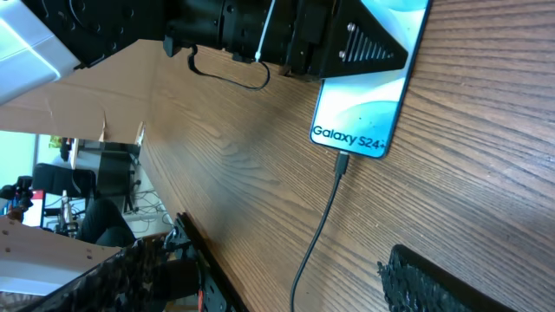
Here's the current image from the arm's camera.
Input: What is the depth gap between the gripper fingertips and the phone at pixel (x=359, y=103), along the approach direction only? Tell me briefly.
Output: It's 21.8 cm.
Input: From the jaws, how far left or right is the phone at pixel (x=359, y=103)? Tell me briefly.
Output: Just about 8.7 cm to the right.
